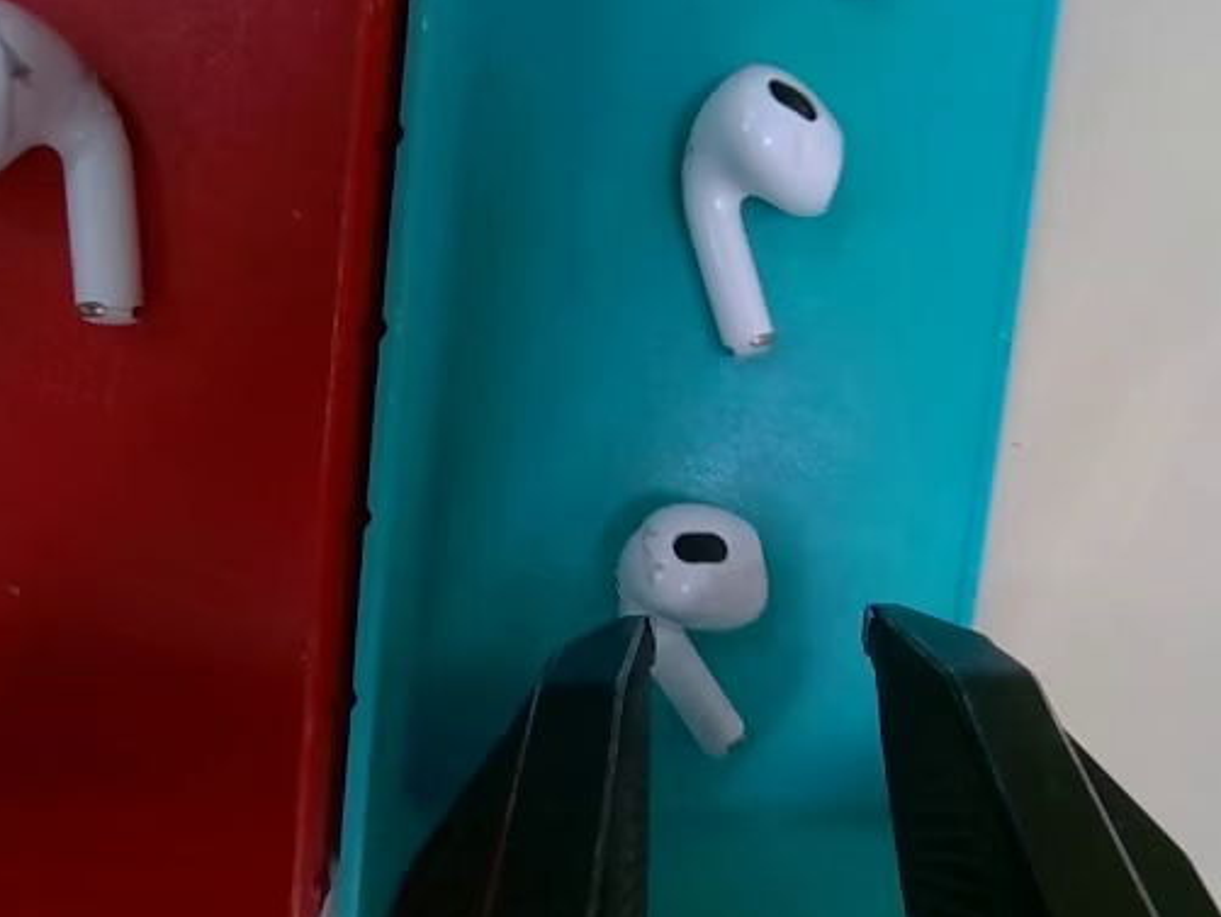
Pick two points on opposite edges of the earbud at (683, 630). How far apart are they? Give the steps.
Physical size ~ 2.6 cm
Edge pixels: (671, 705), (706, 504)
Size in pixels = sqrt((706 - 671)**2 + (705 - 504)**2) = 204 px
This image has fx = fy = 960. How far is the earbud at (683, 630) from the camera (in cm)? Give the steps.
Depth = focal length * physical size / size in pixels = 960 * 2.6 / 204 = 12.2 cm
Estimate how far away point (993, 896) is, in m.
0.07
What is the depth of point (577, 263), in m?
0.12
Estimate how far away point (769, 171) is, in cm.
11.0
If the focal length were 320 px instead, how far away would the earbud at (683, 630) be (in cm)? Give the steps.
Depth = focal length * physical size / size in pixels = 320 * 2.6 / 204 = 4.1 cm
